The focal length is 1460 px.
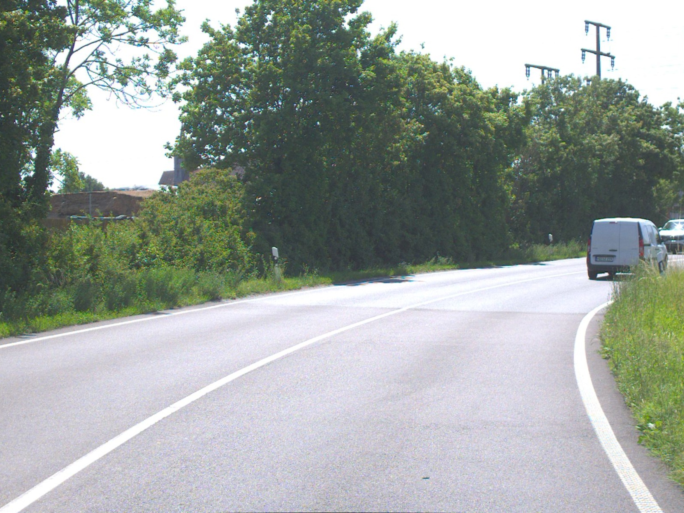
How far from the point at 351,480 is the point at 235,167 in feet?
108

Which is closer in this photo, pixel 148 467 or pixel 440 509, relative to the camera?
pixel 440 509

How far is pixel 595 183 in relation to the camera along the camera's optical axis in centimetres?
6873

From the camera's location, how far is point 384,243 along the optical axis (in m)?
48.2

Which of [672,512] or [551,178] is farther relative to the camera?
[551,178]

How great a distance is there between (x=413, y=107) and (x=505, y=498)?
36.4m

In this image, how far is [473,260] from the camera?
49.5m

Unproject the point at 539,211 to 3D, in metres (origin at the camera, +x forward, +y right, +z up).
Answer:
(63.00, 8.47, 1.91)

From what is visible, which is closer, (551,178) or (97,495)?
(97,495)

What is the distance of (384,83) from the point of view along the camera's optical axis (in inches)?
1659

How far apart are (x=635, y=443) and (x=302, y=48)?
3124cm

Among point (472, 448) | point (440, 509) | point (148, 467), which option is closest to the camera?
point (440, 509)

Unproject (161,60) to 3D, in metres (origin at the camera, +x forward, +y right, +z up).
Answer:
(29.58, -3.65, 3.93)

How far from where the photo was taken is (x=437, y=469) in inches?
378

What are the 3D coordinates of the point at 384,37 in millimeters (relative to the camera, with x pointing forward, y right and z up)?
(44511, 1312, 6615)

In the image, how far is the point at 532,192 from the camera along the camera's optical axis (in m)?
63.4

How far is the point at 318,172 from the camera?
43.2 m

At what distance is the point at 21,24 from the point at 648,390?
482 inches

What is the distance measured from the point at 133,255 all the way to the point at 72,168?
227 cm

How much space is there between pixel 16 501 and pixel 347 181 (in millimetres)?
37047

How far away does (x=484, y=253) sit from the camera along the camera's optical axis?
54766 millimetres

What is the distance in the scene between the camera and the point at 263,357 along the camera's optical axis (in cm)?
1719

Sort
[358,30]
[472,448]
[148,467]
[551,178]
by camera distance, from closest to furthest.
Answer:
[148,467], [472,448], [358,30], [551,178]
